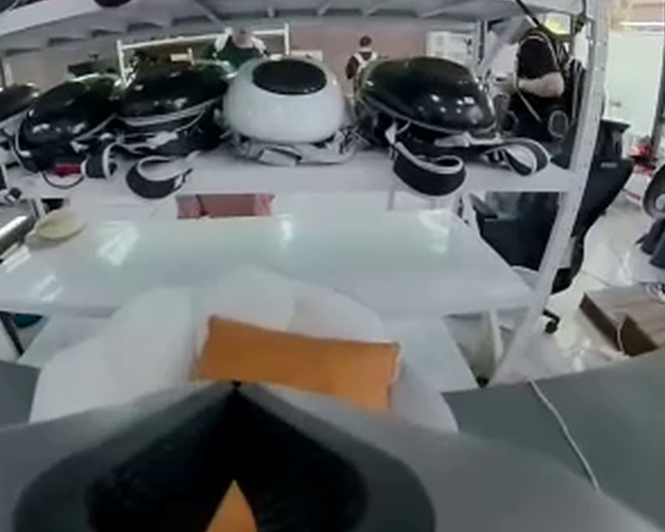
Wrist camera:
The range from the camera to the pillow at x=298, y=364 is 25 inches.
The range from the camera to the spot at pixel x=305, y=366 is 25 inches.
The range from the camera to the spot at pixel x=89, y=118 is 27 inches.
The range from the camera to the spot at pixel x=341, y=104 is 30 inches.
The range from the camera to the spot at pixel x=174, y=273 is 40 inches.
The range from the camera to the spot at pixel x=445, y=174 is 26 inches.
